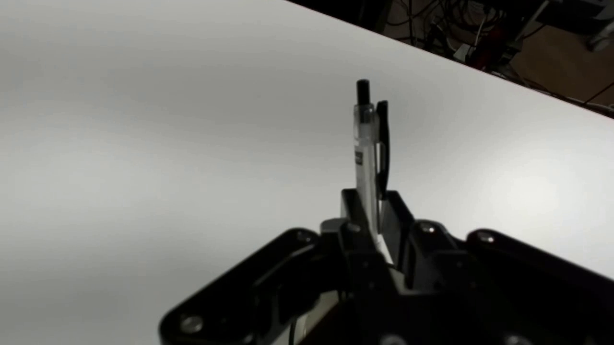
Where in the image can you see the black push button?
(363,90)

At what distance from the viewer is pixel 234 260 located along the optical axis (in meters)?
0.30

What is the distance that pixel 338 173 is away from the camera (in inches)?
13.24

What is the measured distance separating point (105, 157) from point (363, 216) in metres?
0.28

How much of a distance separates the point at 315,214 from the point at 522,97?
0.884 ft

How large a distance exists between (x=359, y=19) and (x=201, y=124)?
580mm

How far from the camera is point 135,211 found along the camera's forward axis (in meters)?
0.31

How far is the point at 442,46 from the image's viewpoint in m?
1.31

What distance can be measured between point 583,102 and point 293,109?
1.43m

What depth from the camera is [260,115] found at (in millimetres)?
358

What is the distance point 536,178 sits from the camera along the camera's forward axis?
0.35 m

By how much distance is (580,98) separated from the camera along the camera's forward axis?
1328 millimetres

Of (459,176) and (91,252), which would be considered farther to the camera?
(459,176)

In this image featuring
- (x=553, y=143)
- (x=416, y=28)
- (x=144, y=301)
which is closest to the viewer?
(x=144, y=301)

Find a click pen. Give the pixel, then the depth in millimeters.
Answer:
[365,163], 171 millimeters

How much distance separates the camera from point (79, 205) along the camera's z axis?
30.8cm

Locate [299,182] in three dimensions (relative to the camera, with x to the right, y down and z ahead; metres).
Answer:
(-0.009, 0.008, 0.330)

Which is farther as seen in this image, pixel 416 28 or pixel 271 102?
pixel 416 28

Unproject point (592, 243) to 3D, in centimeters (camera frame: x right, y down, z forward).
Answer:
(25.9, 6.4, 32.3)
